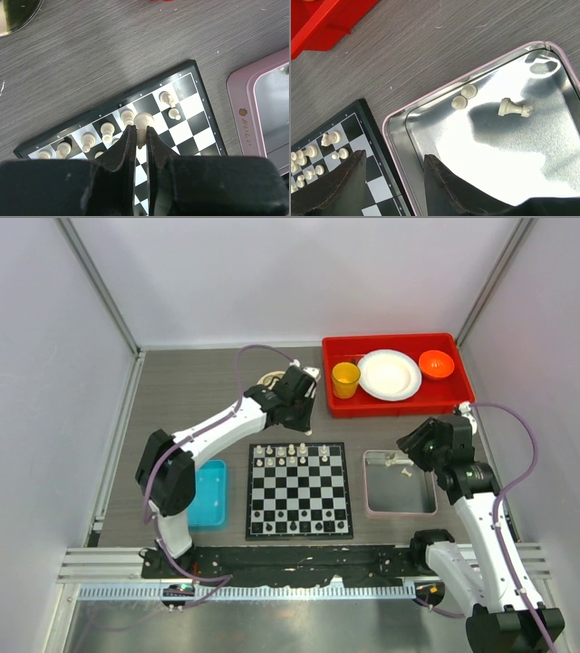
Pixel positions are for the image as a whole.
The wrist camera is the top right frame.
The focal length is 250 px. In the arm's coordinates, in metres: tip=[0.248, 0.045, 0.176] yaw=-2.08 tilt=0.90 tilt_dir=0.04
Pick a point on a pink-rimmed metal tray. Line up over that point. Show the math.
Pink-rimmed metal tray: at (540, 161)
Where the gripper would land: (475, 128)
Offset right in the picture: about 0.067 m
Offset up in the picture: about -0.027 m
Picture right, in the arm's axes = (cos(yaw), sin(yaw)) = (cos(-2.08), sin(-2.08)) = (-0.487, -0.873)
Picture up, in the arm's axes = (-sin(yaw), cos(yaw)) = (0.873, -0.487)
Move = offset right * picture right + offset up * picture up = 0.067 * (-0.487, -0.873) + (-0.027) * (0.873, -0.487) = (-0.056, -0.045) m
Goal = tip + move = (0.248, 0.045) + (-0.056, -0.045) = (0.192, 0.000) m
Length of the move = sqrt((-0.056)^2 + (-0.045)^2) = 0.072 m
Lined up before moving (within 0.02 m)? 0.072 >= 0.02, so no
